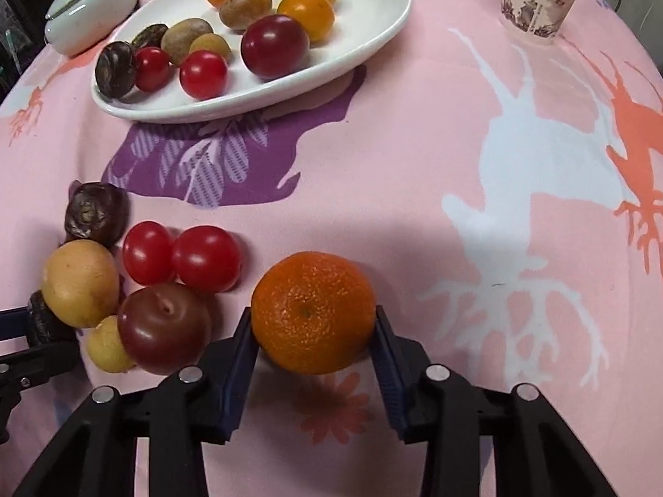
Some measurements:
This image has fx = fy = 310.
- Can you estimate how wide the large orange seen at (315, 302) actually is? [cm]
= 4.3
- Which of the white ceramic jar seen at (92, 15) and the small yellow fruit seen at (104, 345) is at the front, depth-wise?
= small yellow fruit
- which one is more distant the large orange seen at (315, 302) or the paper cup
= paper cup
